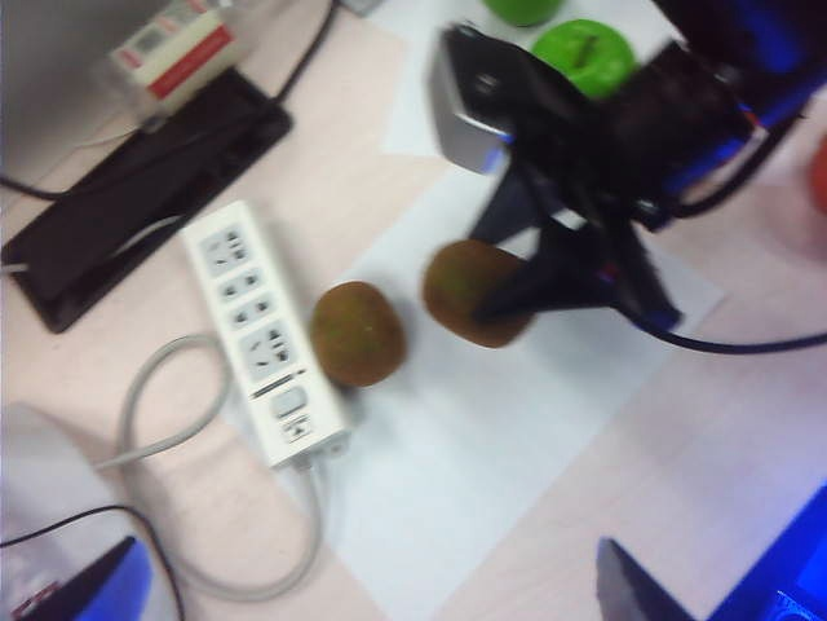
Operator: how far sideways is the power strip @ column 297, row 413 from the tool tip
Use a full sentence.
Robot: The TCP must translate sideways to align with the power strip @ column 297, row 413, by 7.5 centimetres left.
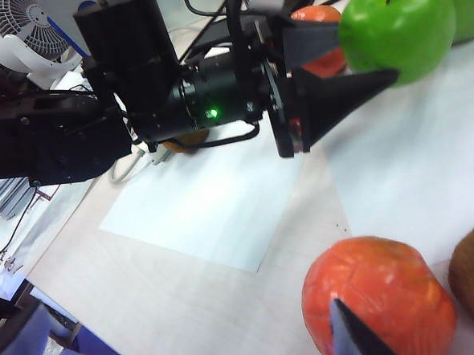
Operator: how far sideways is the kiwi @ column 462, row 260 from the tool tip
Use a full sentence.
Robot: The TCP must translate sideways to align with the kiwi @ column 462, row 260, by 13.0 centimetres right.
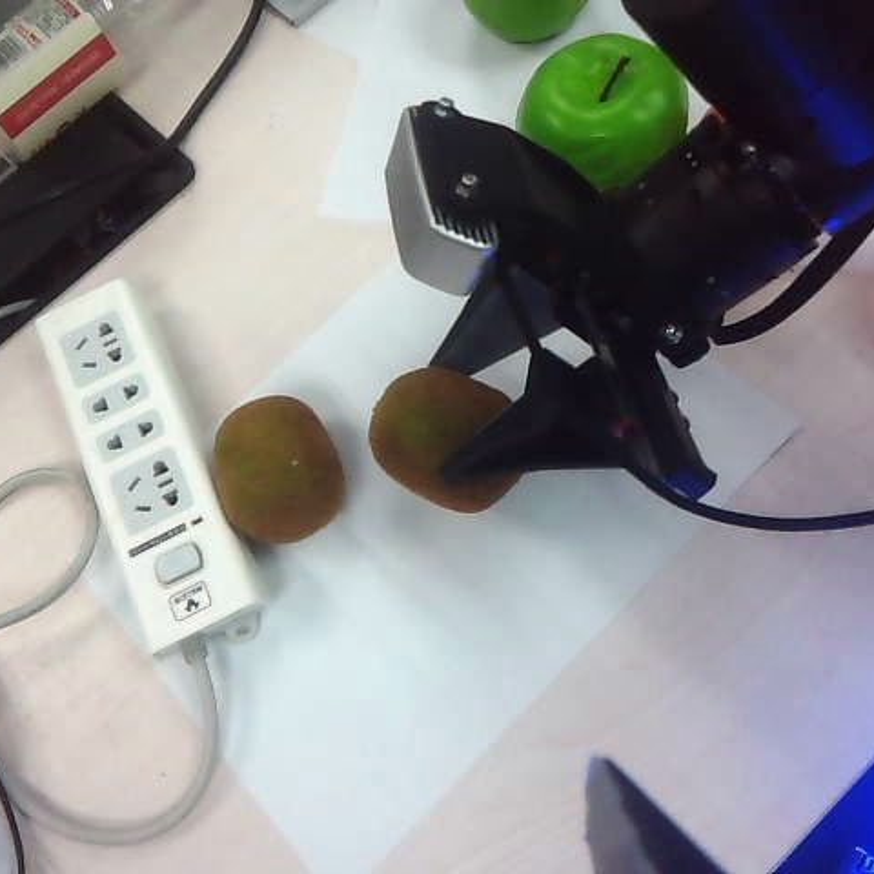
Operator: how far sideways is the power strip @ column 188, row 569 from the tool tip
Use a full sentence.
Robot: The TCP must translate sideways to align with the power strip @ column 188, row 569, by 6.4 centimetres left.
